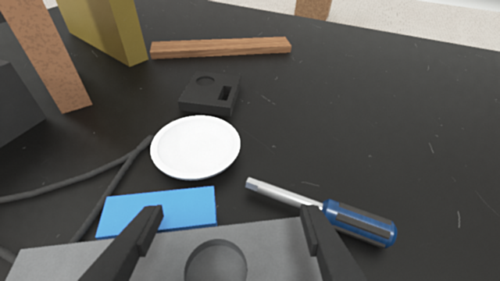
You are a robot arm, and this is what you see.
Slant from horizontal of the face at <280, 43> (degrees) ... 2
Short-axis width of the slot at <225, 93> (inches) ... 0.4
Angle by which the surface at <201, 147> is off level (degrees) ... 0
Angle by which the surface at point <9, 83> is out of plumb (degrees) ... 0
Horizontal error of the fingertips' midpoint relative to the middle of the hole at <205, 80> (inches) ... 7.9
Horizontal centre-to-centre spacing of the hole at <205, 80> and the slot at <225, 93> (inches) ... 1.3
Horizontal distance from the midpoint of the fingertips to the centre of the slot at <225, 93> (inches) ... 6.9
